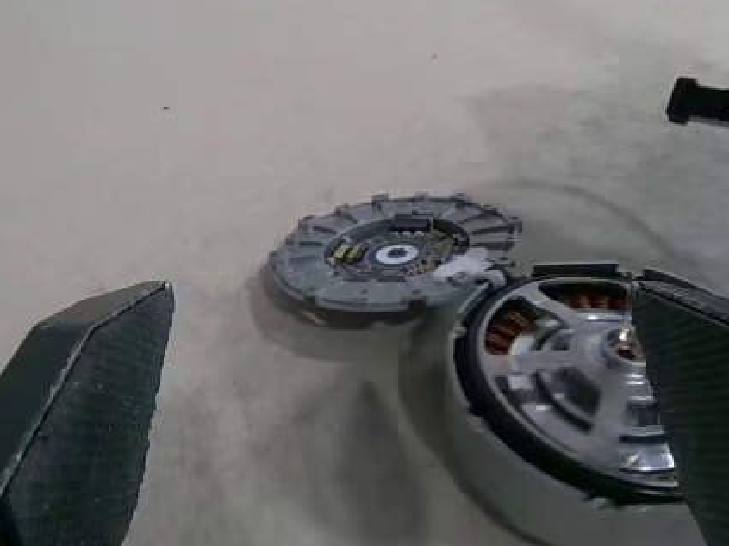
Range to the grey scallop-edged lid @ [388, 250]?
257 mm

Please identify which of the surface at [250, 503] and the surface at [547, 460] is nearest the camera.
the surface at [547, 460]

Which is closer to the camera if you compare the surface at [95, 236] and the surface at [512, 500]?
the surface at [512, 500]

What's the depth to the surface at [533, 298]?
203 mm

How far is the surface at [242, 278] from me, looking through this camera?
266 mm

